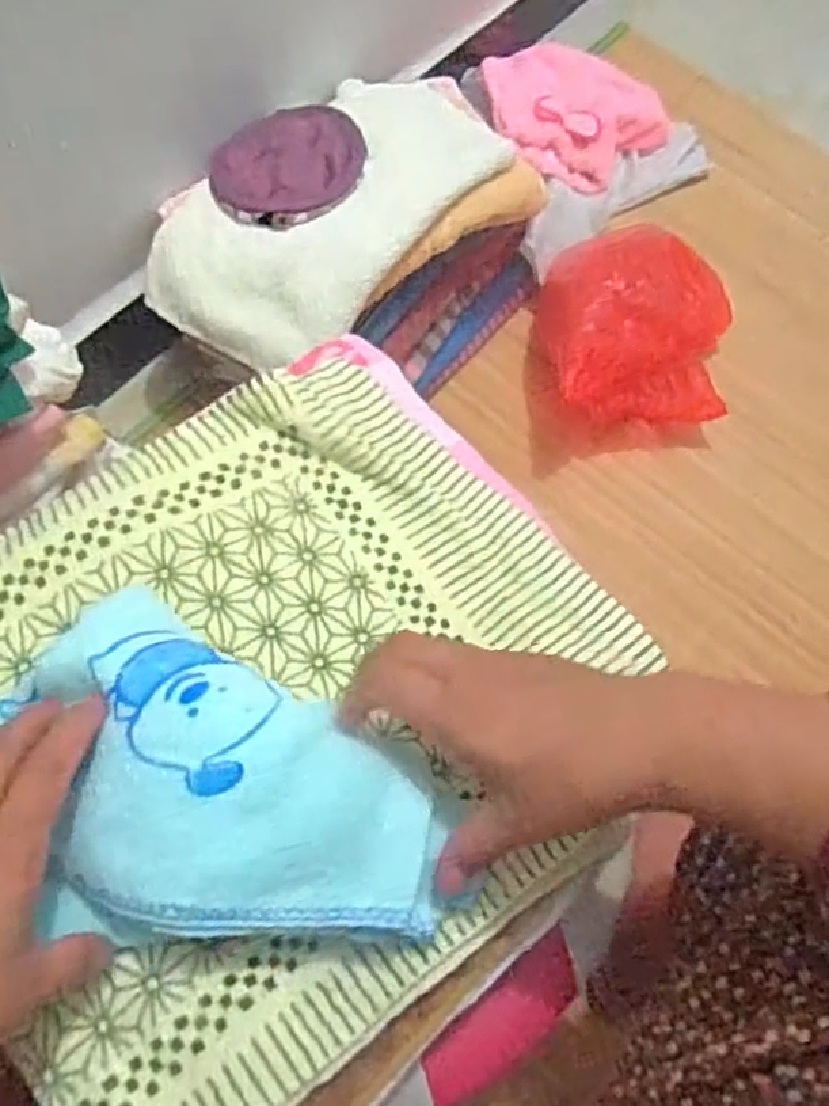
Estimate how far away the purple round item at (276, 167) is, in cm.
76.6
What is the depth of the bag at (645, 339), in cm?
88.1
